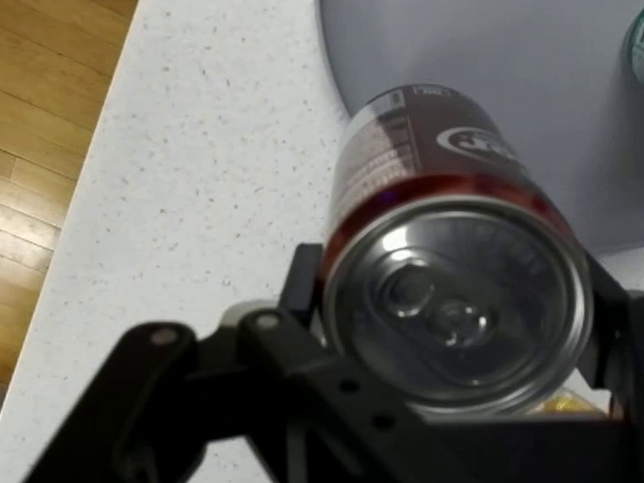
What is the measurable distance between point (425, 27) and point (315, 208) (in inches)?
4.32

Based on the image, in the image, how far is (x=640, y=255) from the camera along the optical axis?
0.352 m

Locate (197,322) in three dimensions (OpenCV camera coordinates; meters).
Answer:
(-0.074, 0.047, 0.379)

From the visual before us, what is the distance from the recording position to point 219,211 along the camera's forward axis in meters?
0.346

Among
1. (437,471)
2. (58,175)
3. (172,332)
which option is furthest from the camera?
(58,175)

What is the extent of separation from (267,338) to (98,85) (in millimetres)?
1184

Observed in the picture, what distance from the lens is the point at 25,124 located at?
1.217 meters

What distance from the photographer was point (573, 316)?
0.139 metres

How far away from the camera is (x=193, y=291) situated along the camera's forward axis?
370 millimetres

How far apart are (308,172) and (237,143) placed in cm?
4.0

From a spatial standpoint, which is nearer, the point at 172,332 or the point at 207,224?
the point at 172,332

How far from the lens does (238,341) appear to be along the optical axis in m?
0.124

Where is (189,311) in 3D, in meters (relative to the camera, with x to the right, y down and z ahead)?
(-0.078, 0.041, 0.376)

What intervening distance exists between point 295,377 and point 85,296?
0.305 meters

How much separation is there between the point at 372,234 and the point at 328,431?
56 millimetres

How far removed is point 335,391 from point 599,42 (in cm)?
26.6

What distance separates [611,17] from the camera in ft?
0.955

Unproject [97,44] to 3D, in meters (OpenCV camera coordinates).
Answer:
(-0.413, -0.361, 1.145)

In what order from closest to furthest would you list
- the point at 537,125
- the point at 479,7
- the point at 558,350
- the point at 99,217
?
the point at 558,350 → the point at 479,7 → the point at 537,125 → the point at 99,217

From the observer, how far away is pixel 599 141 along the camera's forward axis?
31.9 cm

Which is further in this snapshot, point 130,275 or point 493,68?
point 130,275

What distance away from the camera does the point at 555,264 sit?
0.447ft

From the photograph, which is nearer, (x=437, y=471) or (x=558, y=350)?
(x=437, y=471)
